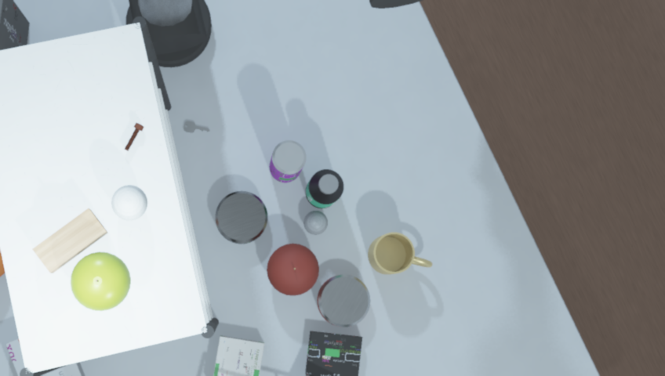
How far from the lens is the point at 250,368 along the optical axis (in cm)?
177.3

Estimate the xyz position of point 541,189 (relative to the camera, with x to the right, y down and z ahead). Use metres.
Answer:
(0.521, 0.003, 2.765)

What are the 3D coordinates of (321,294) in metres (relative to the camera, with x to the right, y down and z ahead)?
(-0.018, 0.173, 1.791)

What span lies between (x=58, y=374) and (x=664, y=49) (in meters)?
1.801

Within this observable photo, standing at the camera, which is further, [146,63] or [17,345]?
[17,345]

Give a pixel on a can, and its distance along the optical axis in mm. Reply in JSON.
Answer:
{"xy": [287, 160], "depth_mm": 1707}

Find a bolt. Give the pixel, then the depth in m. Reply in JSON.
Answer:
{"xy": [134, 135], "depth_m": 1.258}

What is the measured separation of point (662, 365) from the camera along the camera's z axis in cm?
274.8

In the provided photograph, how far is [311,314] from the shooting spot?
1821mm

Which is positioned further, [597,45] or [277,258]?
[597,45]

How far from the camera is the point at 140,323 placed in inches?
48.98

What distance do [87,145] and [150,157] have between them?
0.236ft

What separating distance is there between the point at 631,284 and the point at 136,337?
5.909 feet

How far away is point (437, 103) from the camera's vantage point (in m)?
1.876

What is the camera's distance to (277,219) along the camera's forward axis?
183.1 centimetres

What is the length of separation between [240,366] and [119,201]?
622mm

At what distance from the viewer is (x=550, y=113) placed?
9.144 ft

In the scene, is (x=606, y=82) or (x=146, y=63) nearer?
(x=146, y=63)

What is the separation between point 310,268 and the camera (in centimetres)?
175.7
